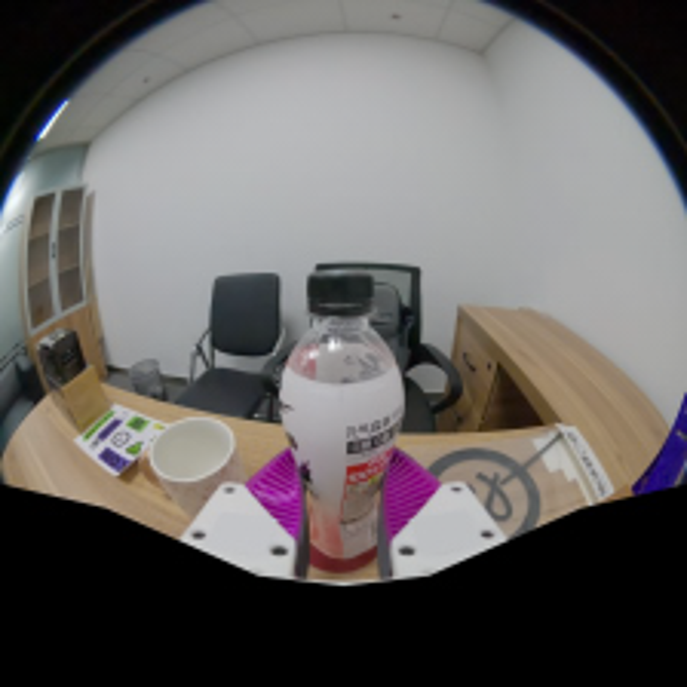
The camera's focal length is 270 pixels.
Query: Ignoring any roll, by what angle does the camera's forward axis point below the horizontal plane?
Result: 22°
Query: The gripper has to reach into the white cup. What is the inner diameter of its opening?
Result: 8.3 cm
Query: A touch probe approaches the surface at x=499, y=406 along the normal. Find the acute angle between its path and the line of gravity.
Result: 89°
